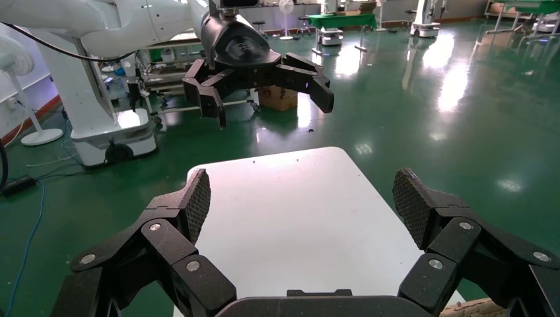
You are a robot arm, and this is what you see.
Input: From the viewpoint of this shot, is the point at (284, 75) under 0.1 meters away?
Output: nope
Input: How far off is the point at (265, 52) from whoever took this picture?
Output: around 0.333 meters
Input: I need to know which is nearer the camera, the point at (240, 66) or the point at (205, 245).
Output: the point at (240, 66)
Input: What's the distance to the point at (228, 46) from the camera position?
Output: around 0.332 meters
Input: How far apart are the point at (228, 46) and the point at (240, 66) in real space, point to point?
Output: around 0.035 meters
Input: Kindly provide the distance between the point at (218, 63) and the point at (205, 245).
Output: around 0.456 meters
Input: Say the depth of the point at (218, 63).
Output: around 0.325 meters
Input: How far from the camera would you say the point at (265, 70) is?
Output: around 0.328 meters
